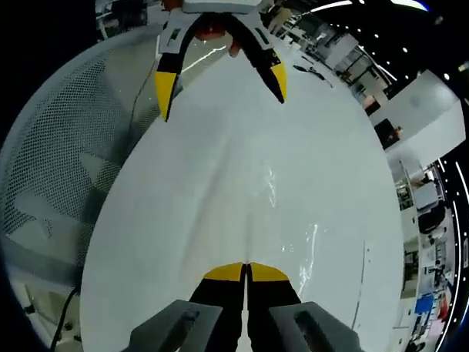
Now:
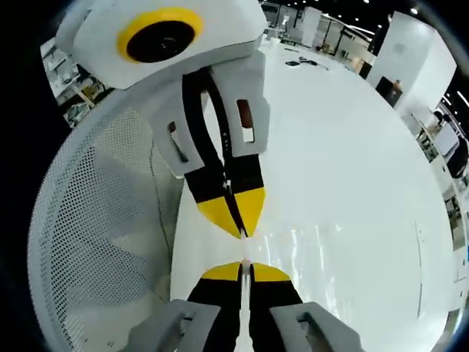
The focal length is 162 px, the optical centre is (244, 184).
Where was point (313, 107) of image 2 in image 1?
[298, 105]
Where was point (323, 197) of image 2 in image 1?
[273, 167]
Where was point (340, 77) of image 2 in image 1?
[342, 99]
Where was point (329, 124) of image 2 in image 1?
[307, 122]
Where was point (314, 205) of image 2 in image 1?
[262, 169]
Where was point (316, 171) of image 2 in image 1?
[276, 147]
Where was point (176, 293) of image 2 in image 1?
[115, 193]
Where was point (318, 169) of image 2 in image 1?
[278, 146]
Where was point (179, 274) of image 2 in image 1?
[125, 178]
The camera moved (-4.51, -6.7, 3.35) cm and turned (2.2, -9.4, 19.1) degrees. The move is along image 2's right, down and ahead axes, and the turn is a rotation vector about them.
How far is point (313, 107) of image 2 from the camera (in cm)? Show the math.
Match in image 1: (298, 105)
Lens distortion: too large to triangulate
Depth ≈ 40.9 cm
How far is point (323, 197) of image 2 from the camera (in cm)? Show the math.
Match in image 1: (273, 167)
Lens distortion: too large to triangulate
Depth ≈ 25.7 cm
